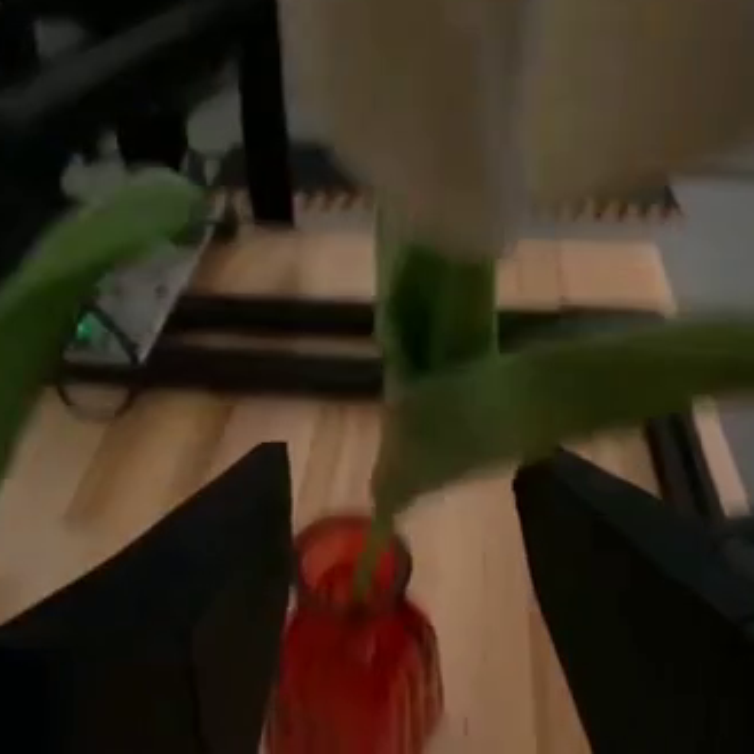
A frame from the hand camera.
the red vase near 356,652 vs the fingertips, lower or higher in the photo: lower
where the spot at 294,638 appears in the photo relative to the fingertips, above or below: below
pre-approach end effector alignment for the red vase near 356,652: 0.01m left, 0.11m down
